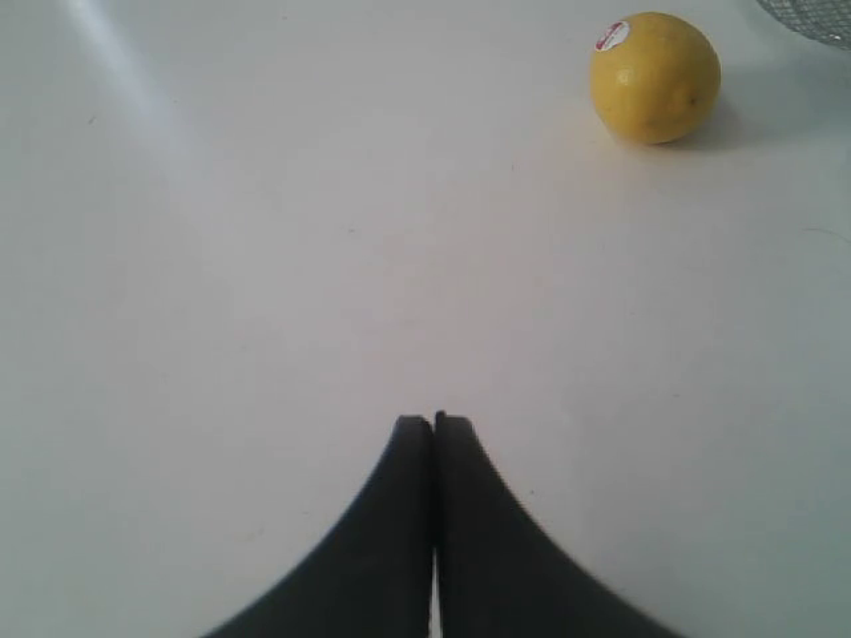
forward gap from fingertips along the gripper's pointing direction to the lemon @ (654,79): 20 cm
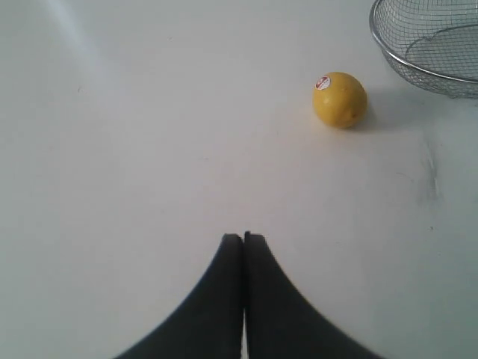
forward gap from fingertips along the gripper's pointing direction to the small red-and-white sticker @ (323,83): 30 cm
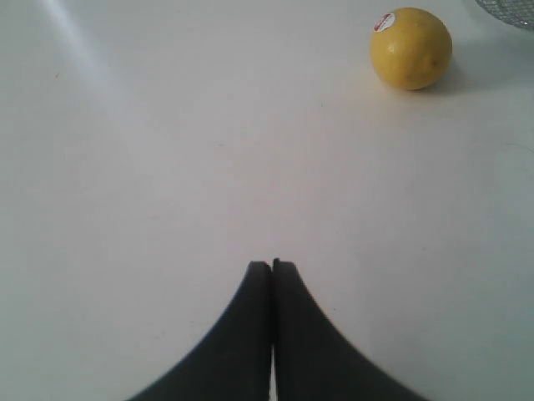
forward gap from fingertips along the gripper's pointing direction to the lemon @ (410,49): 20 cm
